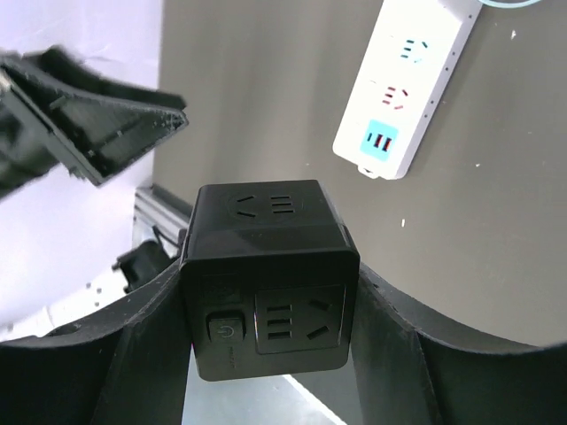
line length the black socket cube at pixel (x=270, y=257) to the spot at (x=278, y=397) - 50.7 cm.
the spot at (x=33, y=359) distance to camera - 4.6 cm.
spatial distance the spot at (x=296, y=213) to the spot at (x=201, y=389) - 69.3 cm.
